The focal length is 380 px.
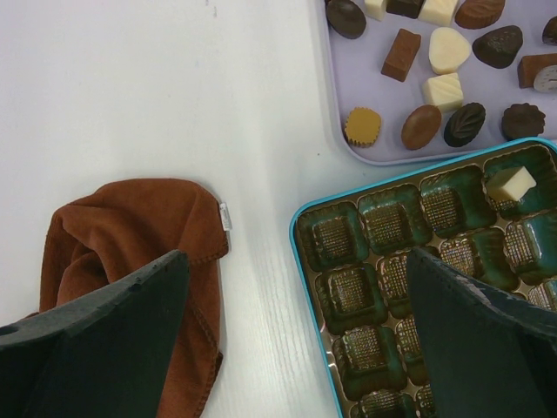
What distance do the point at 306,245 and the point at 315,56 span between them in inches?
6.45

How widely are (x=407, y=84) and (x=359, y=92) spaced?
3.9 cm

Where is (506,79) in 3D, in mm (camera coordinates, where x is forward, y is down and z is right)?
(284, -102, 179)

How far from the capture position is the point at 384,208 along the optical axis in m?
0.28

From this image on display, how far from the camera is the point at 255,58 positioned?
330mm

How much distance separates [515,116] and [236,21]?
24.5cm

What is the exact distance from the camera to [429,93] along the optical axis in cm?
28.4

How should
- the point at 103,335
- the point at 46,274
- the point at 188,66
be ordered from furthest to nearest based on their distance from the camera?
the point at 188,66 → the point at 46,274 → the point at 103,335

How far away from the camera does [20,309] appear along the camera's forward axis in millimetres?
350

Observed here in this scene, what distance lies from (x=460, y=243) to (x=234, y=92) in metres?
0.22

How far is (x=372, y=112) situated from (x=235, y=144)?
0.12 metres

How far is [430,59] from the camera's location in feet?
0.93

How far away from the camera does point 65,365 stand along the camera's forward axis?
0.239ft

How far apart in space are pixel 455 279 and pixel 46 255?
1.061 feet

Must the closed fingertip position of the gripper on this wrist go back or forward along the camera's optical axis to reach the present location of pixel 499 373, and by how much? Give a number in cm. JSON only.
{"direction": "back", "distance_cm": 7.2}

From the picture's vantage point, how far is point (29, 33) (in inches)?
15.01

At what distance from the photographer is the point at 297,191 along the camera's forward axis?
1.017ft

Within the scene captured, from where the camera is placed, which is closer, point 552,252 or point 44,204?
point 552,252

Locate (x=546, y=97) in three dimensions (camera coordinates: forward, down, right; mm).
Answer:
(278, -87, 208)

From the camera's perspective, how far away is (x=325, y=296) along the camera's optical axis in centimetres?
27.7

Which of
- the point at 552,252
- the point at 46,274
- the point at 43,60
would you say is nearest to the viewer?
the point at 552,252

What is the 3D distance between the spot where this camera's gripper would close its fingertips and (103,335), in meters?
0.08

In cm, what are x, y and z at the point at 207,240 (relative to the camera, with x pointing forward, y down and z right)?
(30.3, 2.5, -5.6)

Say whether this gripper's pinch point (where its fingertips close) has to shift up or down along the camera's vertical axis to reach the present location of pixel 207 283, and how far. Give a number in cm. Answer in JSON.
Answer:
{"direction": "down", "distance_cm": 4.1}

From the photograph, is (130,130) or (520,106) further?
(130,130)

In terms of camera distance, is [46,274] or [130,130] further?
[130,130]

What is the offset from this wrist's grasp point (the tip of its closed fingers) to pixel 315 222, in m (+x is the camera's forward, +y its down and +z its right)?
(0.133, -0.009, 0.021)
